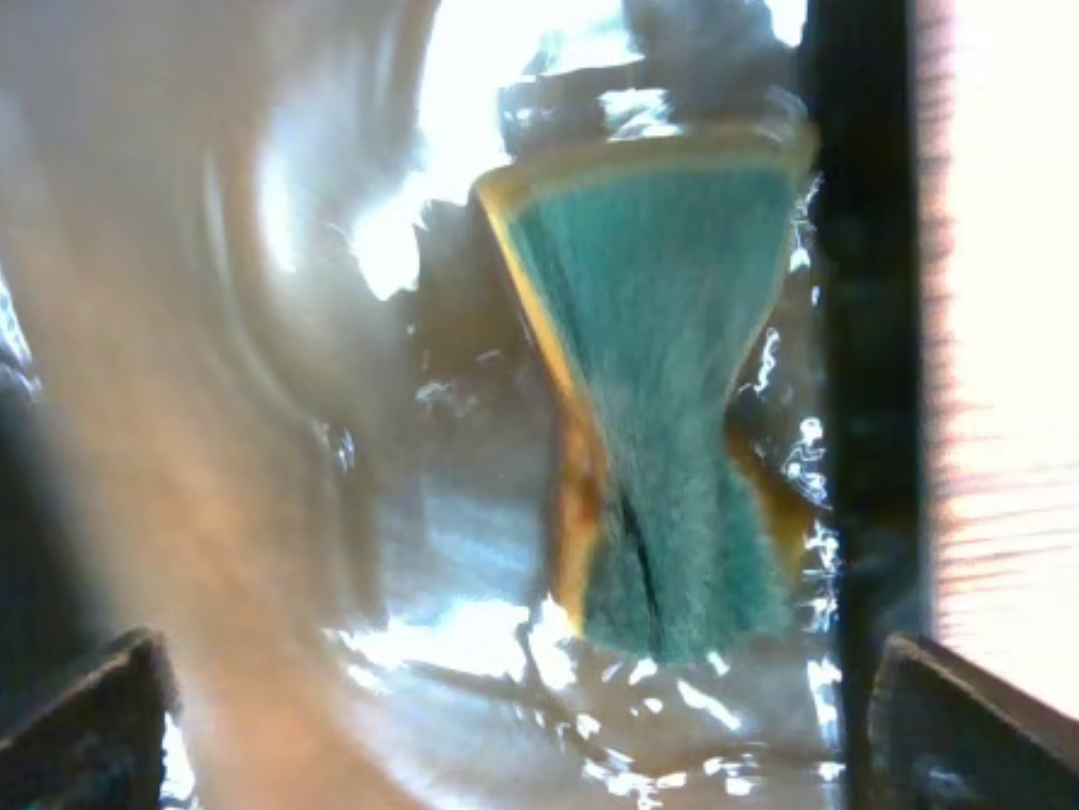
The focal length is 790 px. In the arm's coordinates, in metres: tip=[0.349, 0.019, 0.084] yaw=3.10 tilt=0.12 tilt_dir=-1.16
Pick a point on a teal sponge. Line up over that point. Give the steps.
Teal sponge: at (663, 389)
Going straight down, the gripper lands at: (544, 416)
Gap right in the picture: about 0.022 m
Gap up in the picture: about 0.017 m
Picture right, in the arm's axes = (cos(yaw), sin(yaw)) = (cos(3.10), sin(3.10)) = (-0.999, 0.042)
Picture up, in the arm's axes = (-sin(yaw), cos(yaw)) = (-0.042, -0.999)
Move = gap right * picture right + gap up * picture up = 0.022 * (-0.999, 0.042) + 0.017 * (-0.042, -0.999) = (-0.023, -0.016) m
Goal = tip + move = (0.349, 0.019) + (-0.023, -0.016) = (0.326, 0.003) m
Length of the move = sqrt((-0.023)^2 + (-0.016)^2) = 0.028 m
Lined up already (within 0.02 m)? 0.028 >= 0.02, so no
